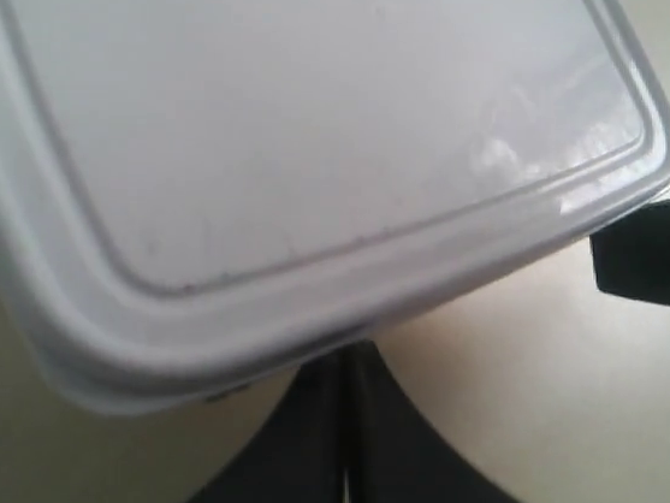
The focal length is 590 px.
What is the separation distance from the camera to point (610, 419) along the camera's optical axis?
216 mm

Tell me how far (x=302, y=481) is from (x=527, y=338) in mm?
158

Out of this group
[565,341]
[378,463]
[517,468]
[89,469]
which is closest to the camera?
[378,463]

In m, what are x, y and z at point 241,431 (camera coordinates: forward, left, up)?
(0.159, 0.025, -0.047)

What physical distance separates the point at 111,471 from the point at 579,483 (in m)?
0.148

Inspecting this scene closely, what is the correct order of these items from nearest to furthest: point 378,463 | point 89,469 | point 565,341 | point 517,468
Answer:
point 378,463 → point 89,469 → point 517,468 → point 565,341

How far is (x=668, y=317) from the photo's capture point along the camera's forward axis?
0.810ft

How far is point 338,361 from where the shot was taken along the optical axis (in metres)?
0.105

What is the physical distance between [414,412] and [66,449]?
0.298 ft

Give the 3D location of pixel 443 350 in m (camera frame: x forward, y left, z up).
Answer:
(0.194, -0.035, -0.032)

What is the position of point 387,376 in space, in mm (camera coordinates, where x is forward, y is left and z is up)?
(100, -9, -21)

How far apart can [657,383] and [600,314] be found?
0.112ft

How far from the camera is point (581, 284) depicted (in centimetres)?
23.1

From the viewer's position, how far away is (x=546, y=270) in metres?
0.225

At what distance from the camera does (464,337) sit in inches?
7.85

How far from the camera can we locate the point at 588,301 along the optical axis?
231 mm

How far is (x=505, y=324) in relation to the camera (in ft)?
0.686

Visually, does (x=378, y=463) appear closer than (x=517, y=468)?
Yes

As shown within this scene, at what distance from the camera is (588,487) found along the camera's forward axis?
20.3 cm

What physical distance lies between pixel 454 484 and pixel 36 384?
10.8 centimetres

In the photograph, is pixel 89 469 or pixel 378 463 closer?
pixel 378 463

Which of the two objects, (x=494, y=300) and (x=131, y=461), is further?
(x=494, y=300)

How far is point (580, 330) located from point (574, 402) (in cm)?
2.7
